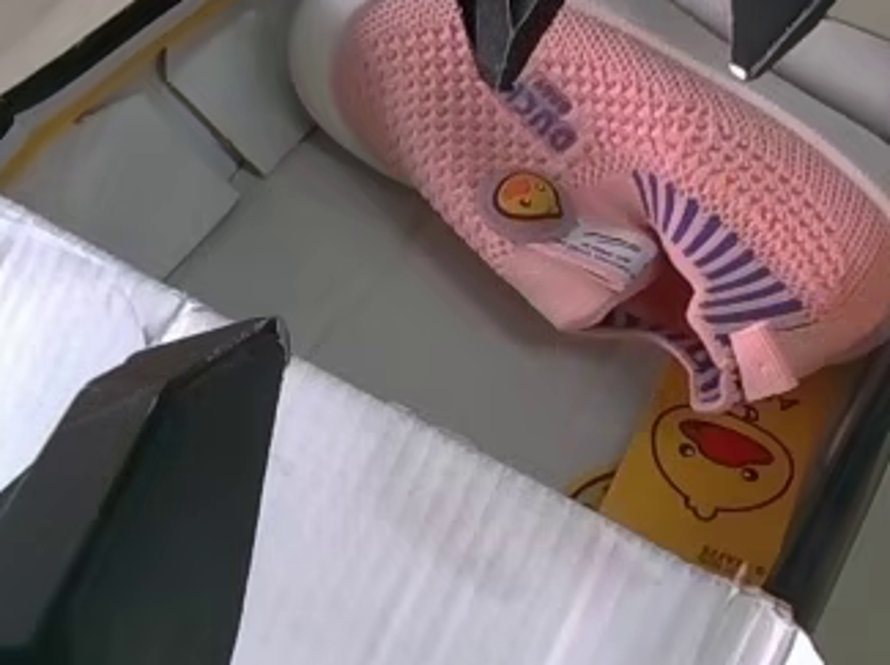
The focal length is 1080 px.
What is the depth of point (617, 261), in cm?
24.8
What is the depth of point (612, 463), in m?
0.247
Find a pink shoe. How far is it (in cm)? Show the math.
Location: (666, 203)
Endpoints: (517, 285), (694, 21)
Span in pixels = √((694 − 517)² + (285 − 21)²) = 318 px
Real span ≈ 7.3 cm
Depth = focal length × real span / span in pixels = 1080 × 7.3 / 318 = 24.8 cm
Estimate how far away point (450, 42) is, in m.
0.249
